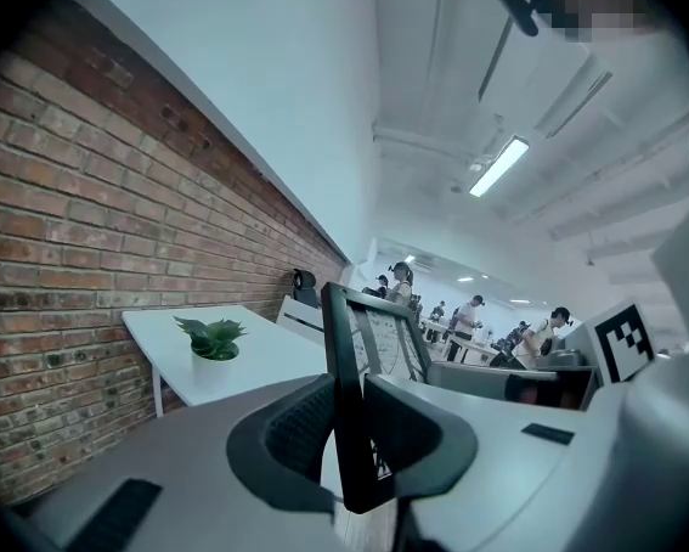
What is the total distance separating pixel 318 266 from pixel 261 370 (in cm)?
169.8

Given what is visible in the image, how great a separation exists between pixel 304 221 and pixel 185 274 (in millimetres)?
997

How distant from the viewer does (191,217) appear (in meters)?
0.563

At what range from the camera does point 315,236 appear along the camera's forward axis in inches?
68.85

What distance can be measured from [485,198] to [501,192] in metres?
0.379

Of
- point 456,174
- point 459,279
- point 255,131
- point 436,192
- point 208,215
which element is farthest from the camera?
point 459,279

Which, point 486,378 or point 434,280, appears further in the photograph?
point 434,280

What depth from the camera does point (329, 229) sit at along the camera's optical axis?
166.3cm

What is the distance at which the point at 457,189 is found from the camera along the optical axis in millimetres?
2320

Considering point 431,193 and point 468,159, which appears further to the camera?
point 431,193

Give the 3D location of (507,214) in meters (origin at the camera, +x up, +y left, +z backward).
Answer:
(1.238, -3.192, -2.823)

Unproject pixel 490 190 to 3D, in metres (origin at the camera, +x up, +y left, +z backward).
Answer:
(1.474, -2.454, -2.472)

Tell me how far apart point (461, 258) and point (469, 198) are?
1.191 meters

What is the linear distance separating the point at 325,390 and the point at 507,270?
4368 millimetres

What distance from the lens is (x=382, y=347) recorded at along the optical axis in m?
0.134

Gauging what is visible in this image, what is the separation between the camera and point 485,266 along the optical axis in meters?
3.070

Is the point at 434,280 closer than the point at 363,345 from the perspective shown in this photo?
No

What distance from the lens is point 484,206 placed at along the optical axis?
2.965 meters

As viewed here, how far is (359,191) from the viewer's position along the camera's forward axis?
6.972 ft

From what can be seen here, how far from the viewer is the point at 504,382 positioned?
97 millimetres

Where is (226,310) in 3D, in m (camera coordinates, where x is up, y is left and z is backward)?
(-0.166, 0.577, -0.804)

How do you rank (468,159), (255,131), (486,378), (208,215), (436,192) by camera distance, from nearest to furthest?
1. (486,378)
2. (255,131)
3. (208,215)
4. (468,159)
5. (436,192)

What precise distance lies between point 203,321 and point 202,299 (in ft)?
0.569
